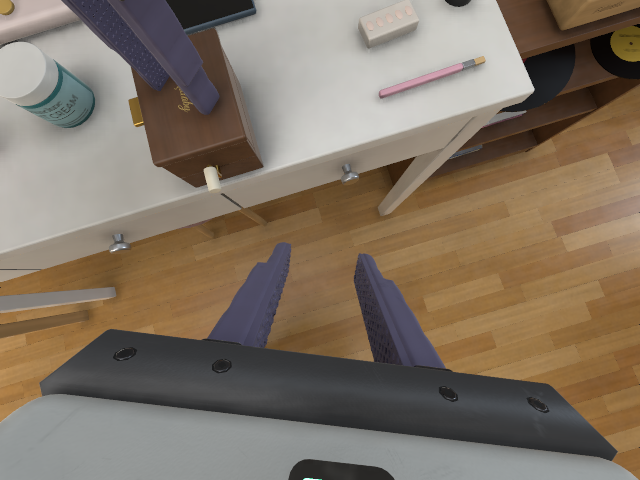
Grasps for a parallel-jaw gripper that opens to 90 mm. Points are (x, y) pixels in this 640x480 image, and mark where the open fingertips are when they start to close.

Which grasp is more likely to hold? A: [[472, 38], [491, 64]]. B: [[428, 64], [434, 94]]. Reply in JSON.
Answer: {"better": "B", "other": "slips"}

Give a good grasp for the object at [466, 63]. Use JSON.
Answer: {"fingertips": [[427, 68], [436, 89]]}

